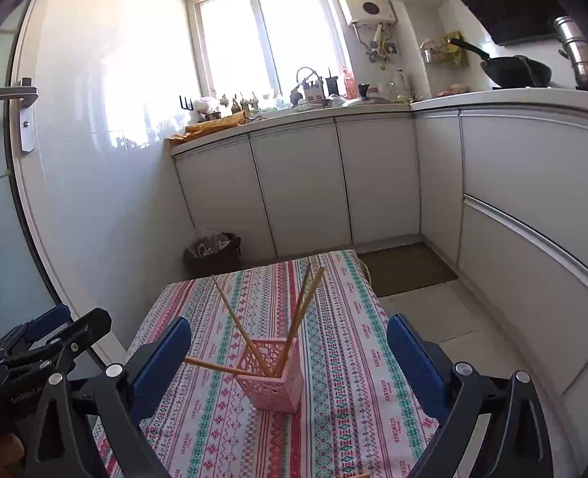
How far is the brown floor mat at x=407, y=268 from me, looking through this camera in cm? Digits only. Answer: 110.3
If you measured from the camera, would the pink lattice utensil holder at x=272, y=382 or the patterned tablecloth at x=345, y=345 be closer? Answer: pink lattice utensil holder
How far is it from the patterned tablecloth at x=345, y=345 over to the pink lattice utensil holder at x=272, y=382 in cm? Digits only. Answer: 18.8
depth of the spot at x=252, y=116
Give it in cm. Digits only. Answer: 146.4
